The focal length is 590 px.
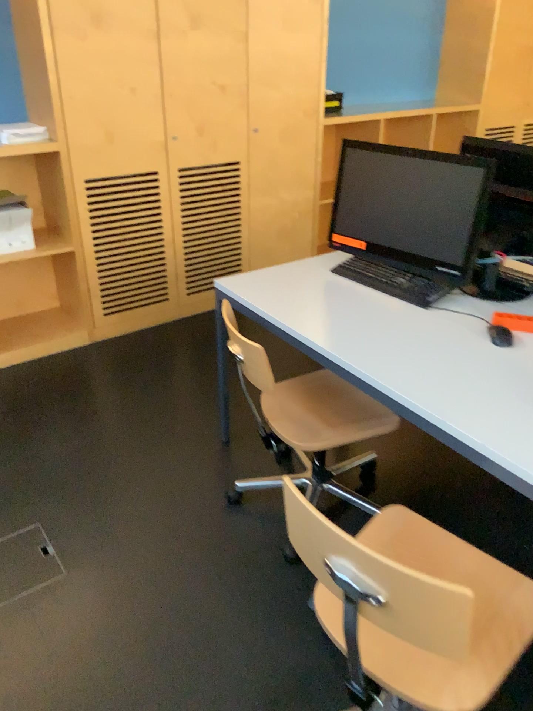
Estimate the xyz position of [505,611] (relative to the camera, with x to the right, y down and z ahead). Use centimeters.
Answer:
(49, 54, 121)

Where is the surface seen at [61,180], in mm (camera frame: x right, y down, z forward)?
(-1015, -831, 2932)

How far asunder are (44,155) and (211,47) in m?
1.05

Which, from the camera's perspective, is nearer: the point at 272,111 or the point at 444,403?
the point at 444,403

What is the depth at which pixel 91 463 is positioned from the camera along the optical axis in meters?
2.36

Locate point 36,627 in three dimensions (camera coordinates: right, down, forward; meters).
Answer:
(-0.66, 0.81, 1.70)

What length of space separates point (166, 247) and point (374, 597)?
9.06 feet

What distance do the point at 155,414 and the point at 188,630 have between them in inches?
45.0

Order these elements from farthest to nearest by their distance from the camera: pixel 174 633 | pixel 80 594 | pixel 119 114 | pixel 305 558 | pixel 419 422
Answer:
pixel 119 114
pixel 80 594
pixel 174 633
pixel 419 422
pixel 305 558

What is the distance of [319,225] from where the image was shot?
4.30 m

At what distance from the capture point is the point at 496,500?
216 cm

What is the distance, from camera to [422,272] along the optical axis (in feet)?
6.92

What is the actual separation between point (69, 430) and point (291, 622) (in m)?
1.33

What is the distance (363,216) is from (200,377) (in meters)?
1.25

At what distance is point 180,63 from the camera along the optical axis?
3059 mm

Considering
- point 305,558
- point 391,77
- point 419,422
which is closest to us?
point 305,558

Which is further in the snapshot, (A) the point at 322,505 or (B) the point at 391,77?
(B) the point at 391,77

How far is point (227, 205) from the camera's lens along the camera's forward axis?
3.57 meters

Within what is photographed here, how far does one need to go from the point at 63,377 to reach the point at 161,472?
949 millimetres

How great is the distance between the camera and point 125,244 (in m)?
3.26

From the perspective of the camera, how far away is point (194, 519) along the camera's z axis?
6.84 feet

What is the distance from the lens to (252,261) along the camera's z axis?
3.82m

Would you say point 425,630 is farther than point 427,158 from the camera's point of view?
No
